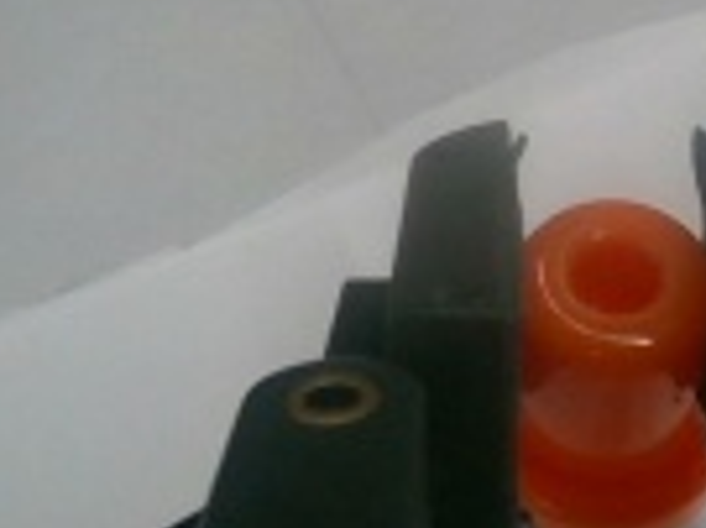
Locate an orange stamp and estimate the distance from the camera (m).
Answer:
(619, 373), 0.087 m

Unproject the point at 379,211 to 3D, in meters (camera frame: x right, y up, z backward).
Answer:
(0.004, 0.007, -0.153)

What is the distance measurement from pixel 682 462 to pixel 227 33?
11.1cm

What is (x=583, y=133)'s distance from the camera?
0.508 feet

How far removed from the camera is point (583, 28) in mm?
168

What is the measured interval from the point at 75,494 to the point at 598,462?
6.9 cm

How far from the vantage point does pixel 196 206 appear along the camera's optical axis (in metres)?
0.16

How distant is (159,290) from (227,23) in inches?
1.99

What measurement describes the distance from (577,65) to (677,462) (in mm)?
83

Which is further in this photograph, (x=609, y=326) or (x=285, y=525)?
(x=609, y=326)

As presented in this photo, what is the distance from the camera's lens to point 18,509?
14.0 centimetres

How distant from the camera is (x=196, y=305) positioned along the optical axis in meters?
0.15

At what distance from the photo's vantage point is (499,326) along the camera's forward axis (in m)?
0.07

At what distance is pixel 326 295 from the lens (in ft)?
0.48

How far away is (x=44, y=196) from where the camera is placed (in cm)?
16.8

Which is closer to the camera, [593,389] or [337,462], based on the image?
[337,462]

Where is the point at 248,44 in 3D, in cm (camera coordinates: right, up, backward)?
(-1.6, 3.4, -17.8)
